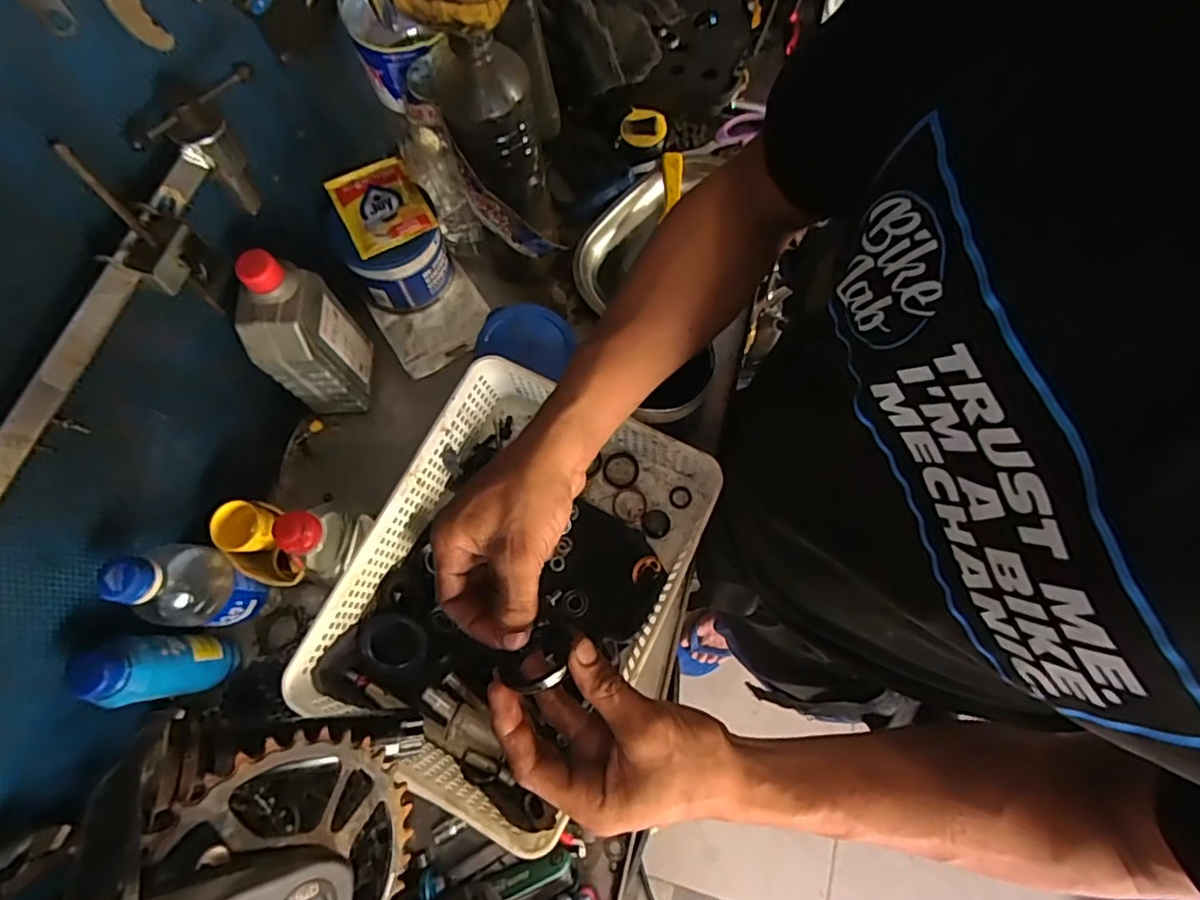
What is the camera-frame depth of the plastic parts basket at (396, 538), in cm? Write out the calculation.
Edges: (638, 422), (410, 793)
Physical size across the view ≈ 37.7 cm
Size in the image = √((638 − 410)² + (793 − 422)²) = 435 px
Focal length ≈ 600 px
Distance from the camera = focal length × physical size ÷ size in the image = 600 × 37.7 ÷ 435 = 52.0 cm
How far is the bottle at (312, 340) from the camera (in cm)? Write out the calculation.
Edges: (238, 256), (363, 412)
Physical size across the view ≈ 18.1 cm
Size in the image = √((363 − 238)² + (412 − 256)²) = 200 px
Distance from the camera = focal length × physical size ÷ size in the image = 600 × 18.1 ÷ 200 = 54.3 cm
